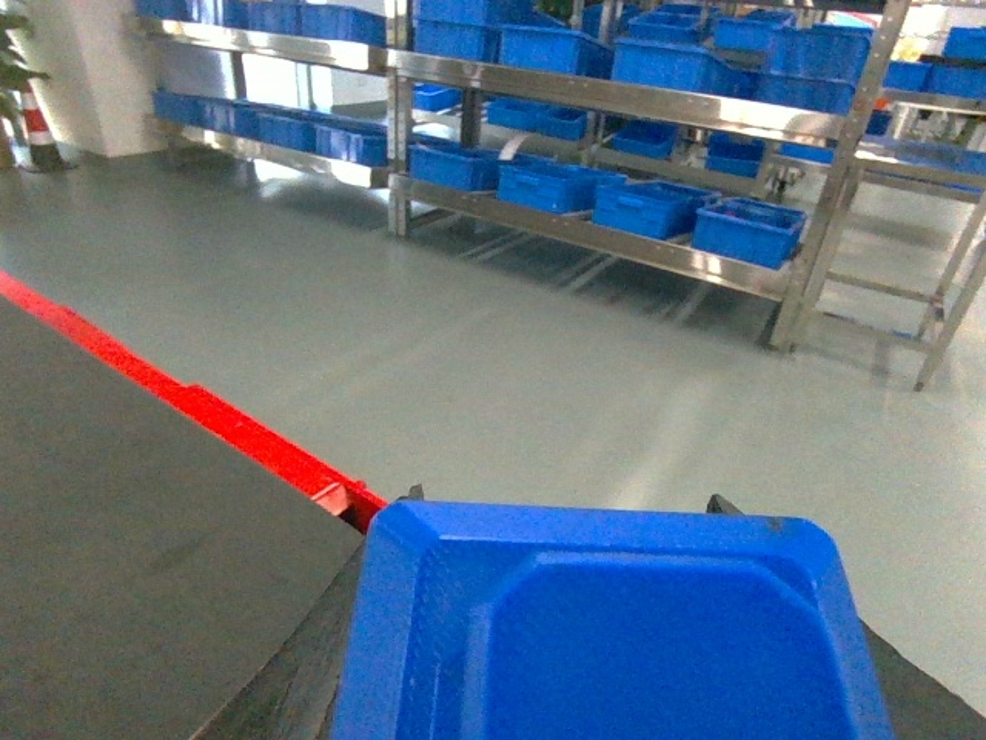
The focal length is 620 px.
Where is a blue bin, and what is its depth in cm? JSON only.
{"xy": [518, 623], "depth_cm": 6.5}
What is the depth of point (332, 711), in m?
0.064
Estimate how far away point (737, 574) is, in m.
0.065
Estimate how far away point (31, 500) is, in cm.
47.2
